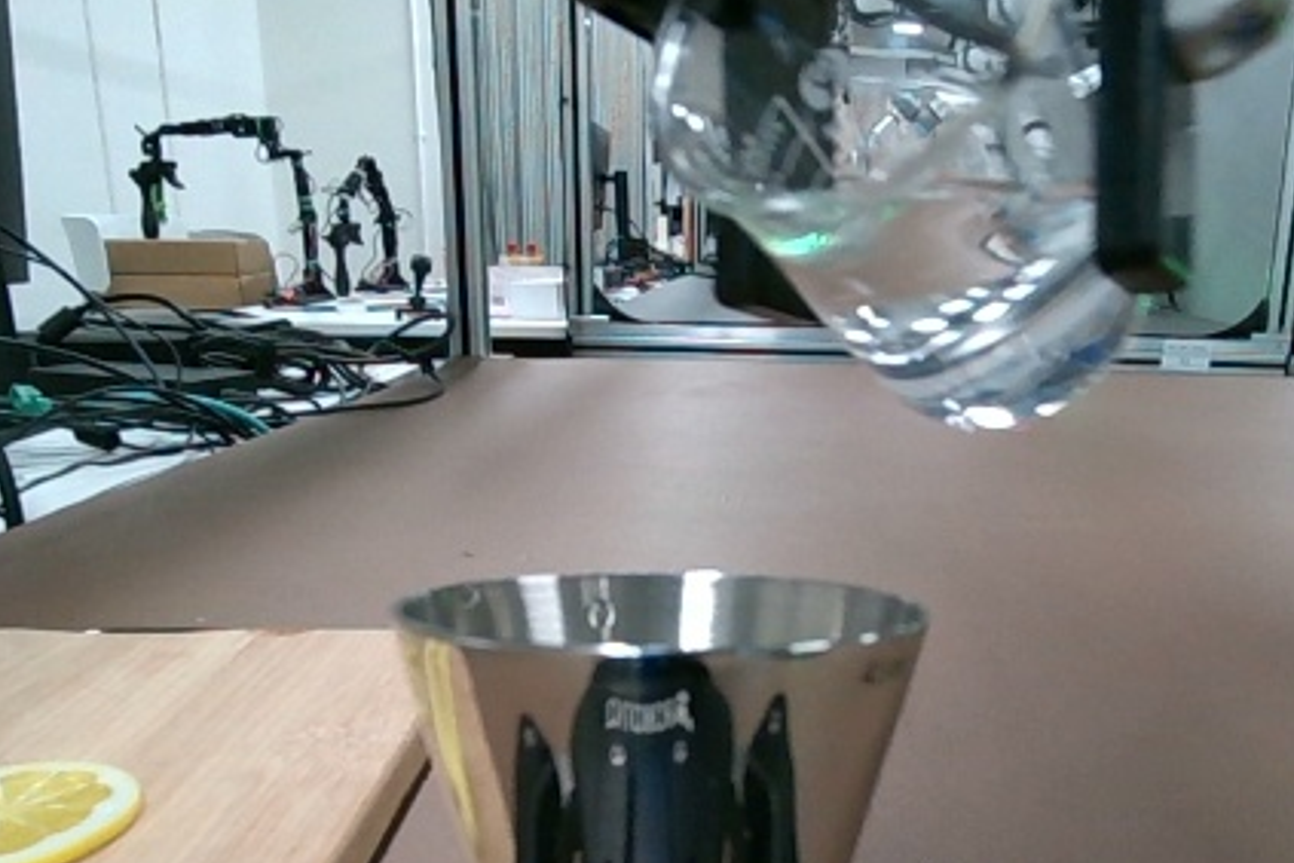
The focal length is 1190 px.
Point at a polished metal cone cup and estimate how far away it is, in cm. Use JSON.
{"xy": [656, 745], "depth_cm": 9.8}
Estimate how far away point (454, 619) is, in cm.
13.1
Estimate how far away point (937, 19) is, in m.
0.190
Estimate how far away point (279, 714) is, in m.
0.345
